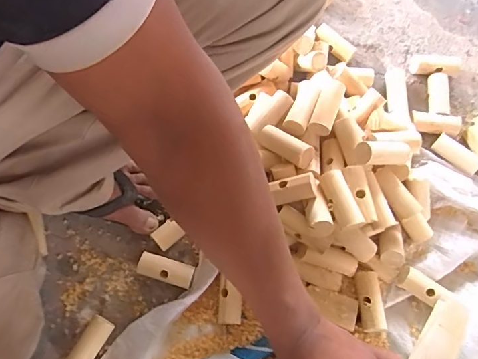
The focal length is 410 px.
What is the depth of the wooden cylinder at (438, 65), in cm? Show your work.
Edges: (408, 63), (461, 66)
Real size ≈ 9.1 cm
Size in pixels = sqrt((461 - 408)^2 + (66 - 63)^2) = 53 px
Distance = focal length * real size / size in pixels = 410 * 9.1 / 53 = 70.4 cm
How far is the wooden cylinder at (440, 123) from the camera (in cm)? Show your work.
Edges: (412, 121), (462, 127)
Real size ≈ 8.0 cm
Size in pixels = sqrt((462 - 412)^2 + (127 - 121)^2) = 50 px
Distance = focal length * real size / size in pixels = 410 * 8.0 / 50 = 65.6 cm
